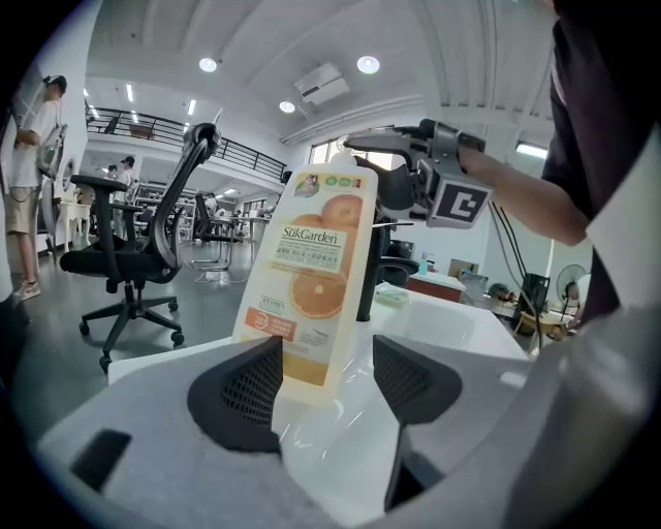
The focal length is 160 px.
Distance of the spot at <378, 327> from the lens?
(A) 0.28 meters
(B) 0.47 meters
(C) 0.77 meters
A
In this image, is the spot at <334, 121> over 7 meters away from the camera?
(A) Yes
(B) No
B
How far does the spot at <319, 124> sit from the spot at <378, 327>?
(A) 4.22 meters
(B) 6.55 meters
B
The spot at <444, 261> or the spot at <291, 130>: which one is farther away from the camera?
(A) the spot at <444, 261>
(B) the spot at <291, 130>
B
At what distance from the camera does the spot at <454, 268> appear?
(A) 0.69 meters
(B) 5.71 meters
(C) 1.40 meters
(D) 2.82 meters
D
distance camera the spot at <226, 293>
(A) 2.00 meters
(B) 1.28 meters
B
